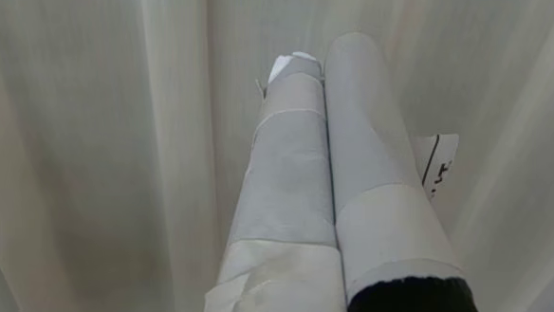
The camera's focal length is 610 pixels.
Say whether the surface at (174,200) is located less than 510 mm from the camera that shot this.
Nope.
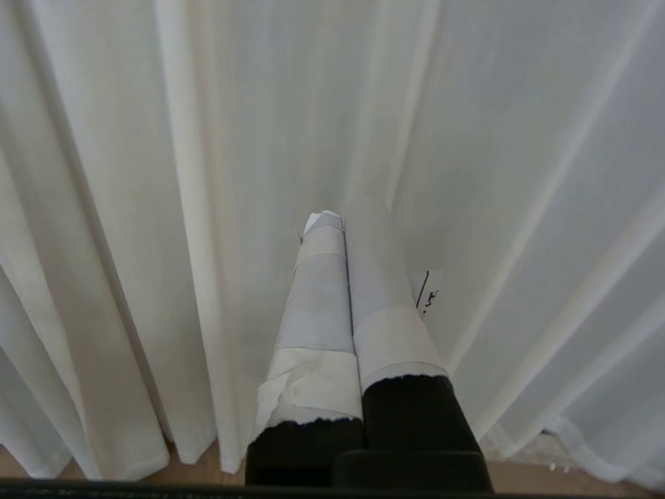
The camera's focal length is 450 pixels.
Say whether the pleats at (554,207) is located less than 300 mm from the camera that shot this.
Nope.
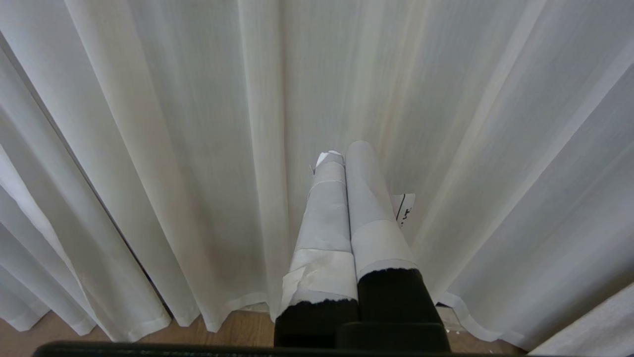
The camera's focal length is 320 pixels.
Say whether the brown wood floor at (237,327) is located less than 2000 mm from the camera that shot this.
Yep.
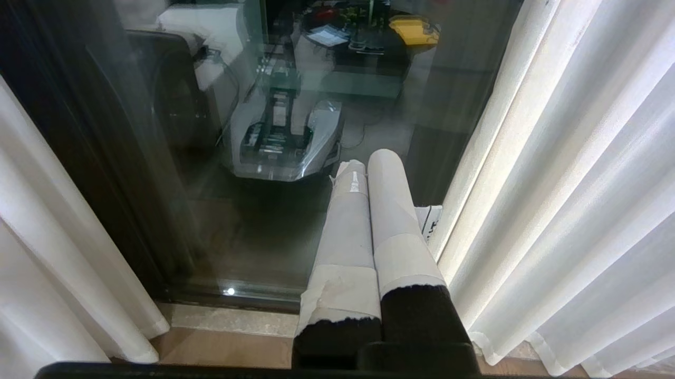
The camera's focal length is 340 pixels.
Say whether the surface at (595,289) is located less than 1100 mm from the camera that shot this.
Yep.
